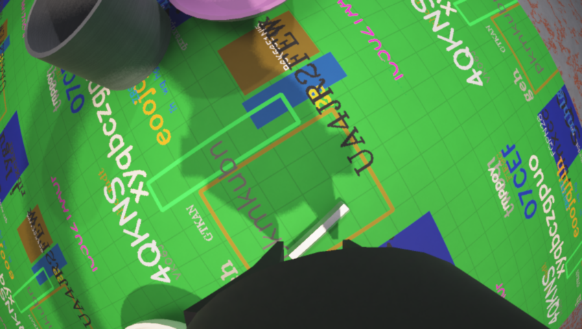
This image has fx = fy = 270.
the point at <286, 183> target offset from fingertips (centimeters)	1.6 left, then 3.7 up, then 1.7 forward
fingertip move to the mug at <101, 40> (L/R, U/D, F/B) (centimeters)	11.3 left, then 11.5 up, then 4.0 back
approach-axis distance from the fingertips to the driver bit at <318, 230> (centimeters)	0.8
the point at <489, 31> distance (gripper tips) (centimeters)	22.1
end effector tip to the point at <12, 83> distance (centimeters)	34.5
the driver bit at <318, 230> in-plane end effector correction (centimeters)	0.4 right, then 0.9 up
